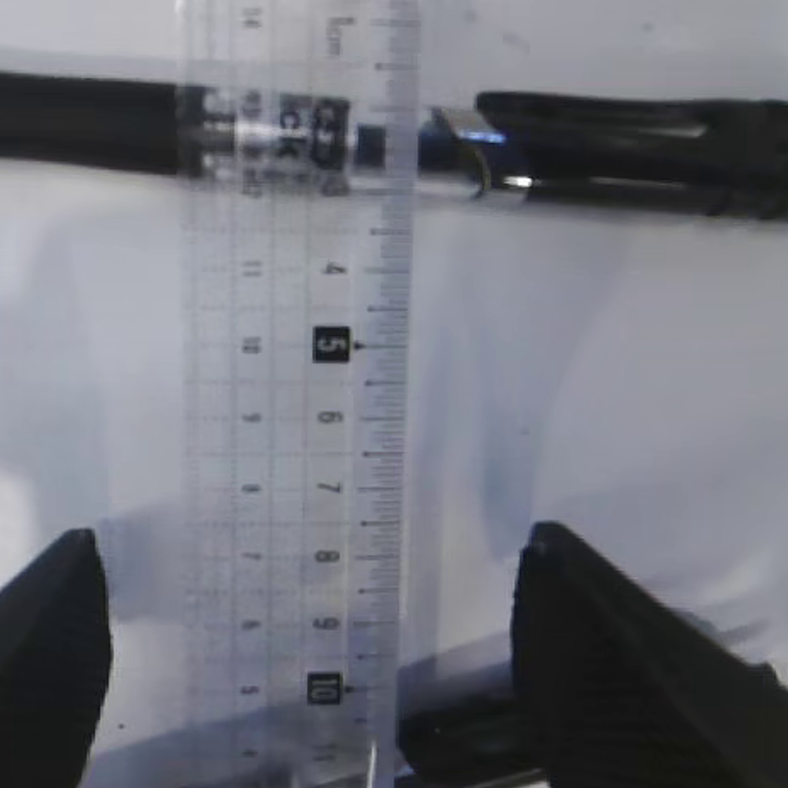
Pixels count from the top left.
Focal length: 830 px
Looking down the gripper's axis, the fingertips are behind the black click pen at (x=722, y=157) by 1.3cm.
The left/right displacement of the black click pen at (x=722, y=157) relative to the tool tip is 5.6cm to the right.
The end-effector-frame vertical offset from the gripper line to the black click pen at (x=722, y=157) comes out to 5.3cm up.
